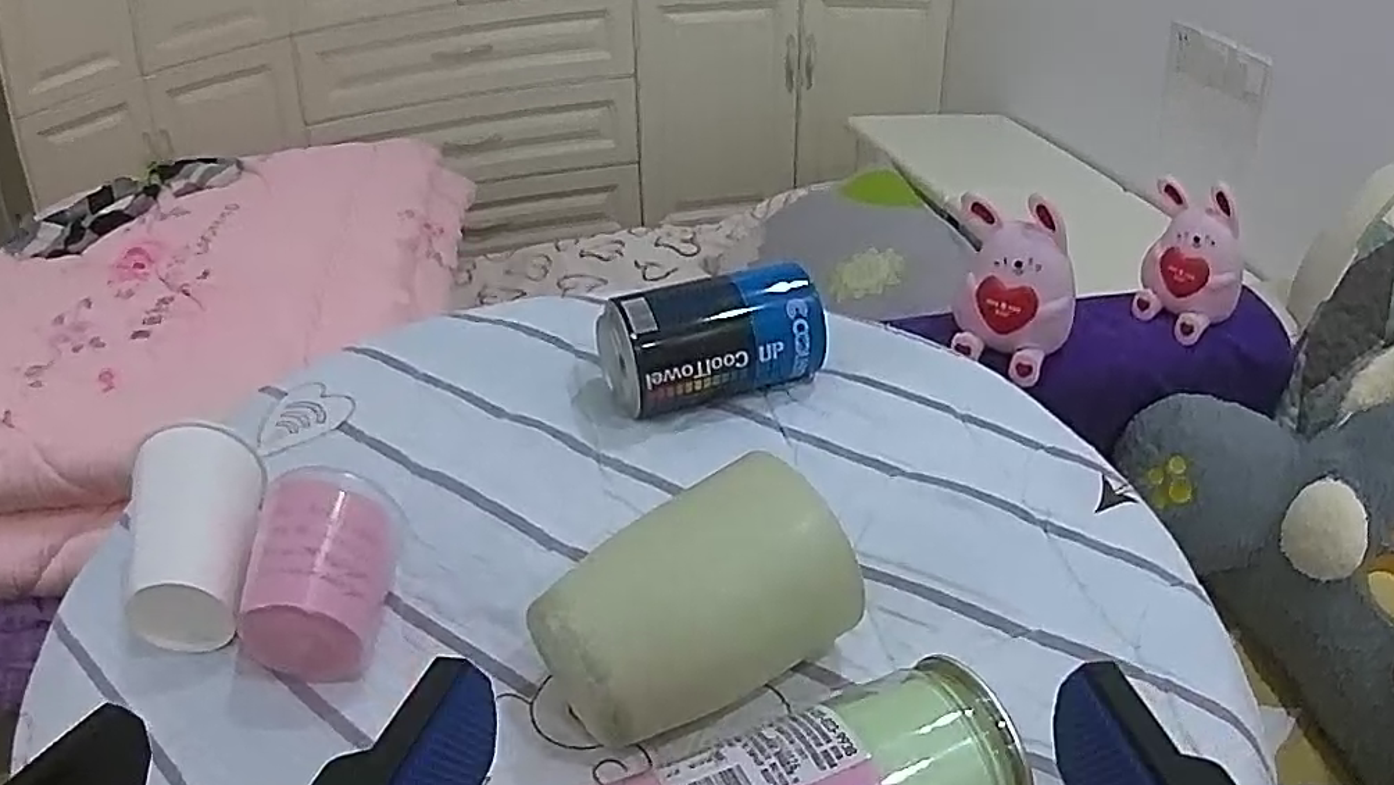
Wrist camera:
Horizontally in the image, is the pale green cup at pixel <700, 596> on the left or the right of the white paper cup at pixel <193, 534>?
A: right B: left
Answer:
A
Is the width of the pale green cup at pixel <700, 596> smaller than 11 cm?
A: No B: Yes
Answer:
B
